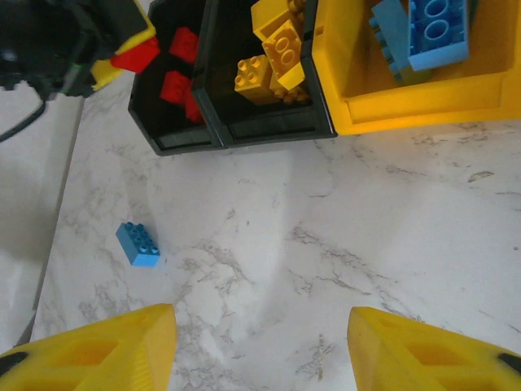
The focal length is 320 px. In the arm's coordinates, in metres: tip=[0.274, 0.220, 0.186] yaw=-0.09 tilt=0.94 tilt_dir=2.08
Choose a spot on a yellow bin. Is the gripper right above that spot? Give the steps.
Yellow bin: pixel (478, 89)
Spot straight below the gripper: (412, 307)
Gap right in the image ~ 0.063 m
Gap up in the image ~ 0.124 m
Image right, in the arm's axes = (cos(yaw), sin(yaw)) = (cos(-0.09), sin(-0.09)) = (0.996, -0.090)
Image up, in the arm's axes = (-sin(yaw), cos(yaw)) = (0.090, 0.996)
Move = gap right * image right + gap up * image up = 0.063 * (0.996, -0.090) + 0.124 * (0.090, 0.996) = (0.074, 0.118) m
Goal = tip + move = (0.274, 0.220) + (0.074, 0.118) = (0.348, 0.338) m
Distance to move = sqrt(0.074**2 + 0.118**2) = 0.139 m
Lined up (within 0.02 m)? 0.139 >= 0.02, so no
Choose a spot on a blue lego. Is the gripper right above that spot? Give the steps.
Blue lego: pixel (142, 252)
Spot straight below the gripper: (412, 307)
Gap right in the image ~ -0.292 m
Gap up in the image ~ 0.056 m
Image right, in the arm's axes = (cos(yaw), sin(yaw)) = (cos(-0.09), sin(-0.09)) = (0.996, -0.090)
Image up, in the arm's axes = (-sin(yaw), cos(yaw)) = (0.090, 0.996)
Move = gap right * image right + gap up * image up = -0.292 * (0.996, -0.090) + 0.056 * (0.090, 0.996) = (-0.286, 0.082) m
Goal = tip + move = (0.274, 0.220) + (-0.286, 0.082) = (-0.012, 0.302) m
Distance to move = sqrt((-0.286)**2 + 0.082**2) = 0.298 m
Lined up (within 0.02 m)? 0.298 >= 0.02, so no
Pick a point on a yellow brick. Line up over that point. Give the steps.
Yellow brick: pixel (254, 73)
Spot straight below the gripper: (412, 307)
Gap right in the image ~ -0.101 m
Gap up in the image ~ 0.207 m
Image right, in the arm's axes = (cos(yaw), sin(yaw)) = (cos(-0.09), sin(-0.09)) = (0.996, -0.090)
Image up, in the arm's axes = (-sin(yaw), cos(yaw)) = (0.090, 0.996)
Move = gap right * image right + gap up * image up = -0.101 * (0.996, -0.090) + 0.207 * (0.090, 0.996) = (-0.082, 0.215) m
Goal = tip + move = (0.274, 0.220) + (-0.082, 0.215) = (0.192, 0.435) m
Distance to move = sqrt((-0.082)**2 + 0.215**2) = 0.230 m
Lined up before the move (within 0.02 m)? 0.230 >= 0.02, so no
